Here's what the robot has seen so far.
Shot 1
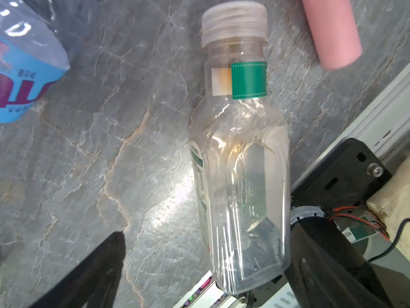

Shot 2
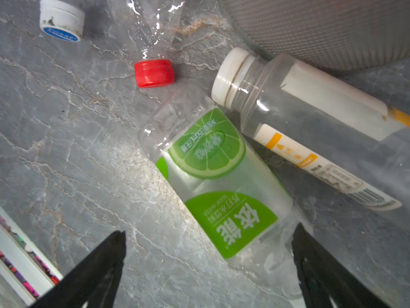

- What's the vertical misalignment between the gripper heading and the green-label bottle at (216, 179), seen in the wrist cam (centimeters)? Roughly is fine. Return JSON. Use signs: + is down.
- {"down_cm": -1}
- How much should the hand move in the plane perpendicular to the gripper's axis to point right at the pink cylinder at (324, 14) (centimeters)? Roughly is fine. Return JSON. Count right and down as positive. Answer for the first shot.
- {"right_cm": 7, "down_cm": -9}
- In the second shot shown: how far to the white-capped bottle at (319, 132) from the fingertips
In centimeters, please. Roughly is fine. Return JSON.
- {"value_cm": 8}
